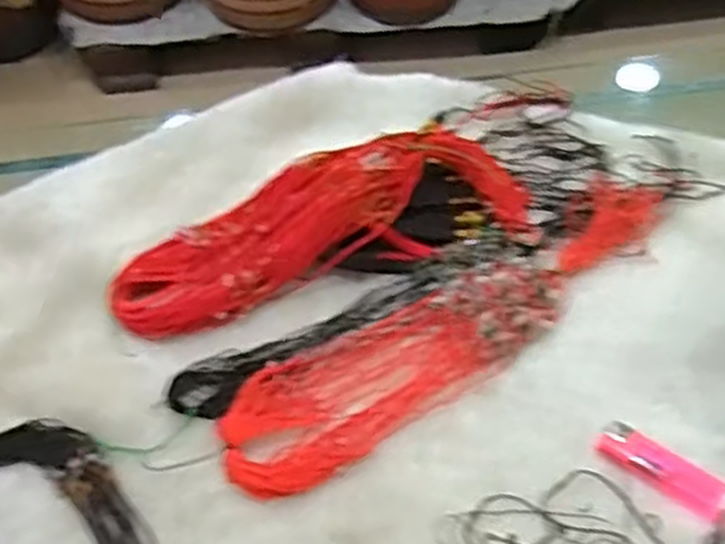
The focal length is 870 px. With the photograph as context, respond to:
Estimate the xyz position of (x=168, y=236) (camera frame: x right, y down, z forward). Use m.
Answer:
(-0.133, -0.023, 0.600)

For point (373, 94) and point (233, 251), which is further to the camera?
point (373, 94)

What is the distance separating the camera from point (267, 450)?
0.510 metres

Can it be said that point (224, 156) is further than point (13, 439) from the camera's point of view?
Yes

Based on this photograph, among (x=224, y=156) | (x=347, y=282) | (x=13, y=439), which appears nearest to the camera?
(x=13, y=439)

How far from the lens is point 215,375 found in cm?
53.8

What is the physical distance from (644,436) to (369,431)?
6.48 inches

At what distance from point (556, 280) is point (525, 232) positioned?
0.167 ft

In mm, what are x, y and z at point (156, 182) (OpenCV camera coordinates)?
(-147, -63, 628)

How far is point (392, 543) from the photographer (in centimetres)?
48.6

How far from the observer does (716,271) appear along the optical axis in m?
0.584

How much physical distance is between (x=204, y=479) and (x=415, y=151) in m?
0.254

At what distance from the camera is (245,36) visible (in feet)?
6.014

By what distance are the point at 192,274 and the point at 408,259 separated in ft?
0.471

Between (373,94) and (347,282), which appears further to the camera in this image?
(373,94)

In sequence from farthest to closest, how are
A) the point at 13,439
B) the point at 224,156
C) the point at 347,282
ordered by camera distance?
the point at 224,156
the point at 347,282
the point at 13,439

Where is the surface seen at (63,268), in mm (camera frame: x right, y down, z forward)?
(-197, -1, 576)

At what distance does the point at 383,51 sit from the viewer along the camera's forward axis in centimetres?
191.0

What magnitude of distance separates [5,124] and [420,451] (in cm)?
170.8

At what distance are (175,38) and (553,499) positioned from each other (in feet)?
5.195

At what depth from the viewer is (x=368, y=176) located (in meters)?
0.570

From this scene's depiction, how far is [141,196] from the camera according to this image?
619 millimetres

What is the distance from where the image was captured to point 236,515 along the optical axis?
1.633 feet
